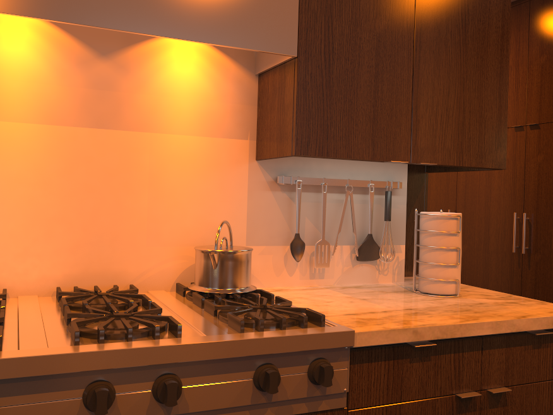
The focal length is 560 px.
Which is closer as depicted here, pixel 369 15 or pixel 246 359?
pixel 246 359

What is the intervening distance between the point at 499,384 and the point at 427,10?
1.23 metres

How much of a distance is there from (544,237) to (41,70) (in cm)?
298

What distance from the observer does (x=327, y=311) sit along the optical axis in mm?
1648

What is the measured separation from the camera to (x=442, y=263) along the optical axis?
1957 millimetres

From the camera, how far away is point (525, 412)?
66.5 inches

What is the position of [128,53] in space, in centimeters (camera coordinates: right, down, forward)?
(-48, -50, 180)

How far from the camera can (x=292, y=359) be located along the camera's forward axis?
4.40 feet

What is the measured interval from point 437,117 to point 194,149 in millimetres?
854

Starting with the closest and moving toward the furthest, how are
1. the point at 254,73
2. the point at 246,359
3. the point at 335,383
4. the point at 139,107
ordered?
the point at 246,359 → the point at 335,383 → the point at 139,107 → the point at 254,73

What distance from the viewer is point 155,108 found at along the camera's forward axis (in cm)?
184

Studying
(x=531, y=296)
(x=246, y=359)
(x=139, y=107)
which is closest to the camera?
(x=246, y=359)

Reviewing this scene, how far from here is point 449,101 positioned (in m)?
1.98

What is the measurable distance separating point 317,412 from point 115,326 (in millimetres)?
533

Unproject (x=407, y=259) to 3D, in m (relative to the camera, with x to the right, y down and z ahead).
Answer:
(0.57, 0.22, 2.45)

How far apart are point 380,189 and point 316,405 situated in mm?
1064

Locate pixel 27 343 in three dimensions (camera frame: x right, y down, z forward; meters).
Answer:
(-0.52, 0.28, 1.17)

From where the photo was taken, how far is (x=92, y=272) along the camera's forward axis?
5.81 feet

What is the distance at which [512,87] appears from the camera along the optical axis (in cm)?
366

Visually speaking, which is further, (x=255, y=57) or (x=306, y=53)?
(x=255, y=57)

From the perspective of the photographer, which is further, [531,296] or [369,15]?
[531,296]

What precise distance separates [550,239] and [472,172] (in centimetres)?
76

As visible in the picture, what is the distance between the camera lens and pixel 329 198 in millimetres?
2133
